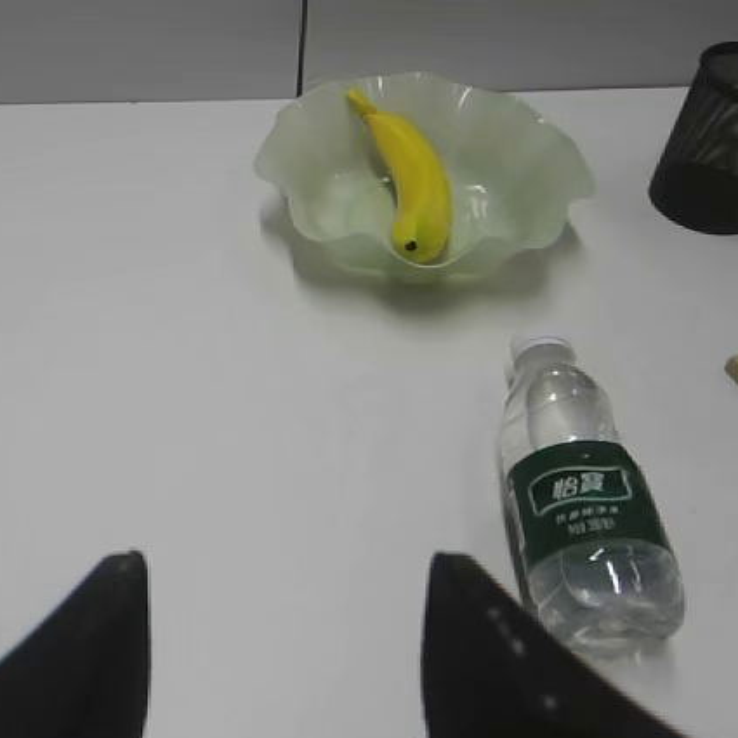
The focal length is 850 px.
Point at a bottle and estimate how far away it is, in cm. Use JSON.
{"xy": [603, 580], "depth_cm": 35.1}
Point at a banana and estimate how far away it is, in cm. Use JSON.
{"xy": [422, 224], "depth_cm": 49.7}
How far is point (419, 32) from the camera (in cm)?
67.4
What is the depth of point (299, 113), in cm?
58.3
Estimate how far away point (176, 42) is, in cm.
66.1
